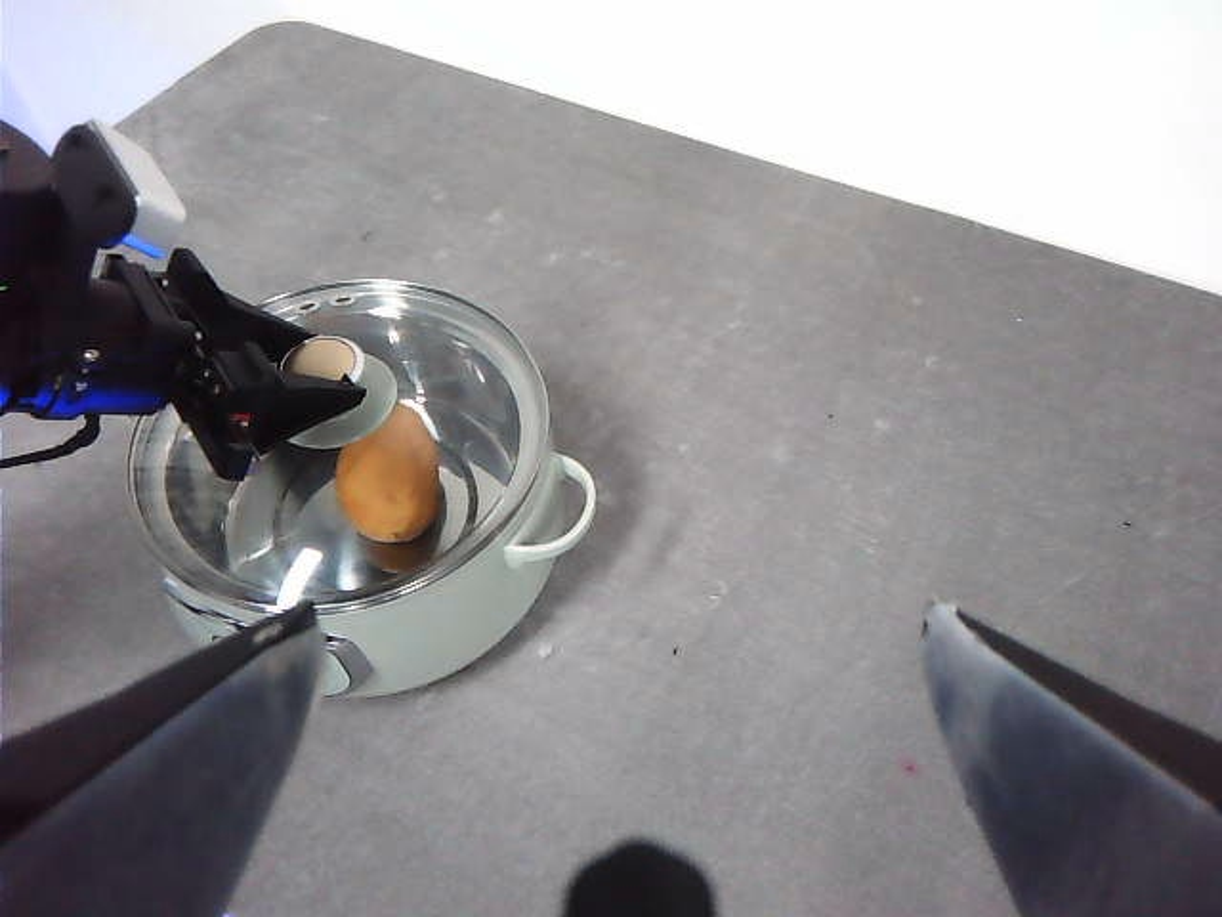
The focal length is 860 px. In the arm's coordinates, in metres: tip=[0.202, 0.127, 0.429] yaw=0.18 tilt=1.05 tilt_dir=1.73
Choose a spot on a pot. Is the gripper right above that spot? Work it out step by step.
Pot: pixel (430, 631)
Spot straight below the gripper: below the image
Offset right in the image ≈ -0.091 m
Offset up in the image ≈ 0.162 m
Image right, in the arm's axes = (cos(yaw), sin(yaw)) = (cos(0.18), sin(0.18)) = (0.984, 0.179)
Image up, in the arm's axes = (-sin(yaw), cos(yaw)) = (-0.179, 0.984)
Move = offset right * image right + offset up * image up = -0.091 * (0.984, 0.179) + 0.162 * (-0.179, 0.984) = (-0.119, 0.143) m
Target = tip + move = (0.202, 0.127) + (-0.119, 0.143) = (0.083, 0.270) m
Length of the move = sqrt((-0.119)^2 + 0.143^2) = 0.186 m
Lined up (within 0.02 m)? 0.186 >= 0.02, so no
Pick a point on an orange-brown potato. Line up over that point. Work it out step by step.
Orange-brown potato: pixel (390, 478)
Spot straight below the gripper: below the image
Offset right in the image ≈ -0.128 m
Offset up in the image ≈ 0.254 m
Image right, in the arm's axes = (cos(yaw), sin(yaw)) = (cos(0.18), sin(0.18)) = (0.984, 0.179)
Image up, in the arm's axes = (-sin(yaw), cos(yaw)) = (-0.179, 0.984)
Move = offset right * image right + offset up * image up = -0.128 * (0.984, 0.179) + 0.254 * (-0.179, 0.984) = (-0.171, 0.227) m
Target = tip + move = (0.202, 0.127) + (-0.171, 0.227) = (0.031, 0.354) m
Length of the move = sqrt((-0.171)^2 + 0.227^2) = 0.284 m
Lined up to begin with (within 0.02 m)? 0.284 >= 0.02, so no
